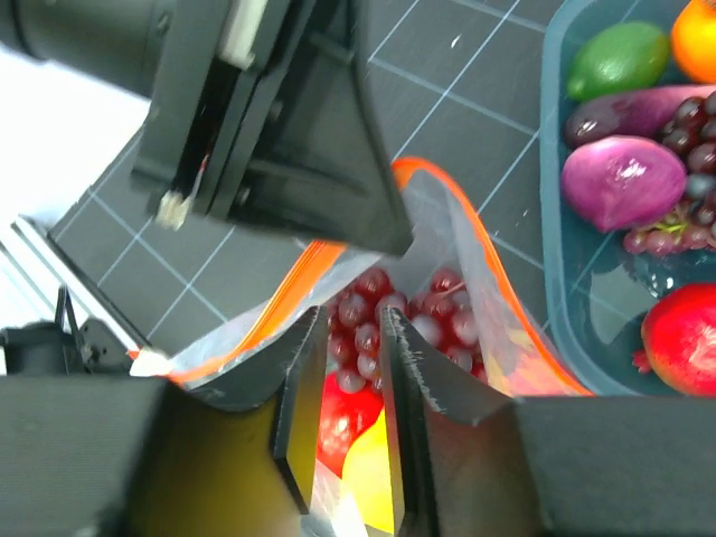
**which way from the gripper is the blue tray seen at (602,288) in the image, left or right?**
right

**Would the red fruit seen at (679,324) need to move right to be level horizontally with the gripper, the gripper staying put?**
nope

